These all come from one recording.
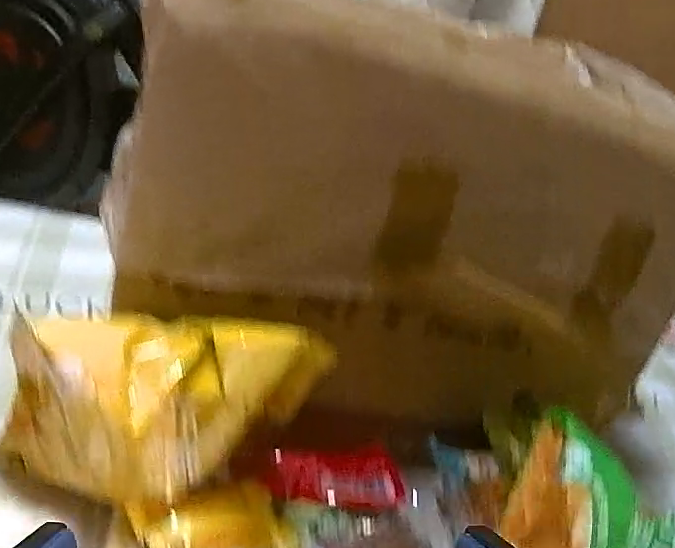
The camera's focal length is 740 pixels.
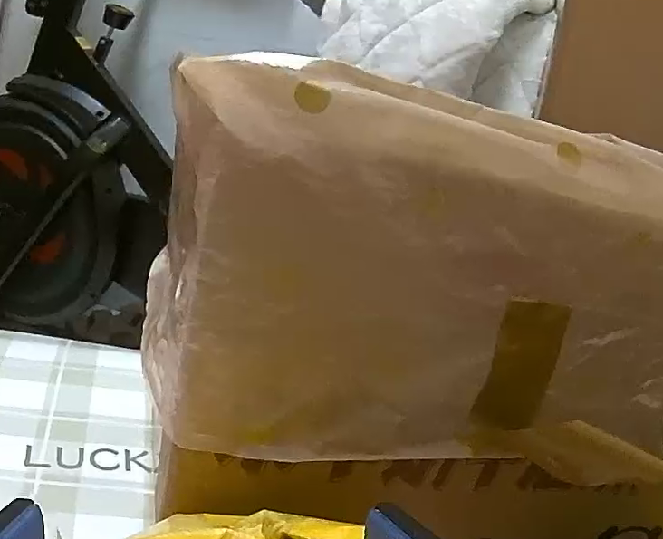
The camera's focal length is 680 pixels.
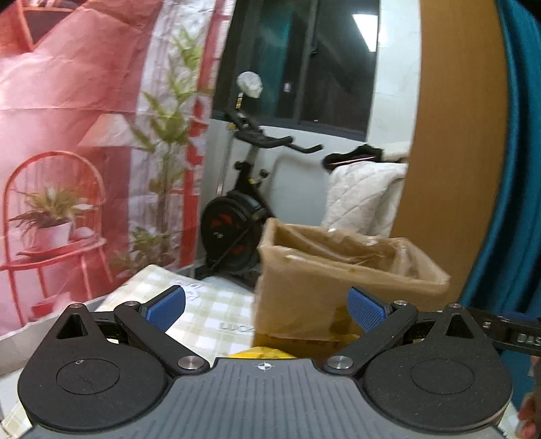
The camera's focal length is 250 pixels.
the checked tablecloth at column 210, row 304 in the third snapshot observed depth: 54.4 centimeters
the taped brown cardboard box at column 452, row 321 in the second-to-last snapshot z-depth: 23.1 centimeters
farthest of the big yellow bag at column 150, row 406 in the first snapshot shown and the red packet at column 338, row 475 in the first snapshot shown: the red packet
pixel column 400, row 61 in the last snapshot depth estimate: 100.2 centimeters
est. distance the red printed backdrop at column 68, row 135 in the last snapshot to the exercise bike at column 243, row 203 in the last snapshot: 94.4 centimeters
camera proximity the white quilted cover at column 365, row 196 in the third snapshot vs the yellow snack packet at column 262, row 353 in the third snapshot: the yellow snack packet
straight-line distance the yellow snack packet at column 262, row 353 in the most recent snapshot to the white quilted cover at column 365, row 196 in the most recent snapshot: 70.2 centimeters
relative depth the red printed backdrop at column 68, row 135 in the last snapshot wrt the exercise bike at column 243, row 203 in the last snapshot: -77.7 centimeters
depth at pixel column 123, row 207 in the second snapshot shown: 119.6 centimeters
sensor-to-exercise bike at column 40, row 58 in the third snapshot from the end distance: 119.5 centimeters
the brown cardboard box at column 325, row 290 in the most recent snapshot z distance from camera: 31.2 centimeters
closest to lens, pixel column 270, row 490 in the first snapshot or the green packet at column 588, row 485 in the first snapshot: the green packet at column 588, row 485 in the first snapshot
